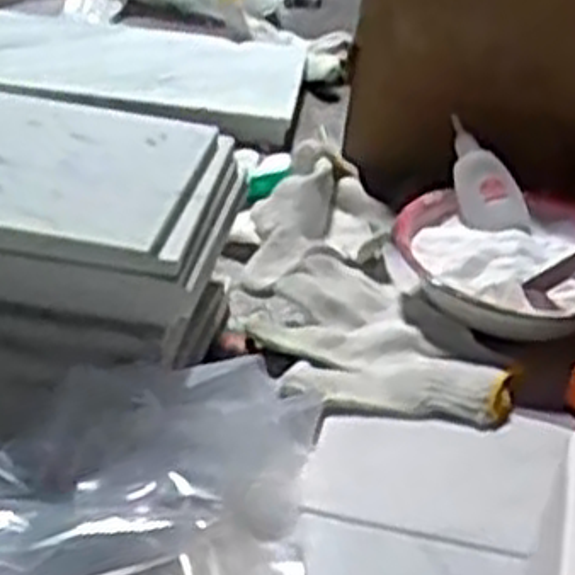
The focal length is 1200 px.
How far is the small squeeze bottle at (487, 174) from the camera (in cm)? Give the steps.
Opposite edges: (456, 116), (477, 229)
Real size ~ 8.0 cm
Size in pixels = sqrt((477 - 456)**2 + (229 - 116)**2) = 115 px
Depth = focal length * real size / size in pixels = 1200 * 8.0 / 115 = 83.5 cm
